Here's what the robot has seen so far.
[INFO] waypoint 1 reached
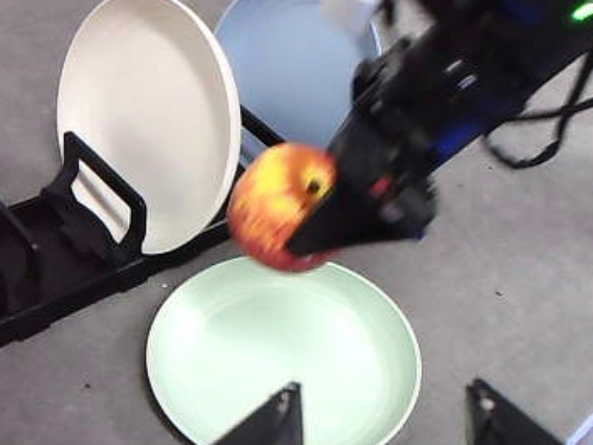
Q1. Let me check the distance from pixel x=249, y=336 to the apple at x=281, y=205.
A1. 195 millimetres

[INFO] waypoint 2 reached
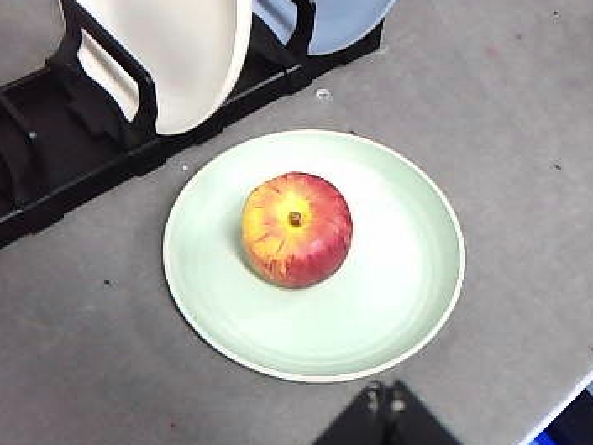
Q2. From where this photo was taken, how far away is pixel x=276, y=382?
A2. 481 millimetres

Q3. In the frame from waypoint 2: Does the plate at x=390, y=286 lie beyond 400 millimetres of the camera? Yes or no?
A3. yes

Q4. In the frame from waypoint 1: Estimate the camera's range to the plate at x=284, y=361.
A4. 582 millimetres

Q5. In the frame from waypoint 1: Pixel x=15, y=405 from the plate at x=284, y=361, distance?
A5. 185 millimetres

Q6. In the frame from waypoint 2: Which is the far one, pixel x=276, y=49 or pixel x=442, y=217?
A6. pixel x=276, y=49

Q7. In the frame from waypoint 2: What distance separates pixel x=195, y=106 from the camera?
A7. 541 millimetres

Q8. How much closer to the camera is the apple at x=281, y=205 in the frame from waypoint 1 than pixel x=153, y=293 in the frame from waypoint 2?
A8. 85 millimetres

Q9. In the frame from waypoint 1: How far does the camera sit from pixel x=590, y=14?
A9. 344 millimetres

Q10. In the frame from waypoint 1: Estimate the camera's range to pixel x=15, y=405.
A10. 537 millimetres

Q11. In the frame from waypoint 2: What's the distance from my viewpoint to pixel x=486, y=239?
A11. 545 millimetres

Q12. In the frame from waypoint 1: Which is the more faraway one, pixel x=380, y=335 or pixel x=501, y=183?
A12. pixel x=501, y=183

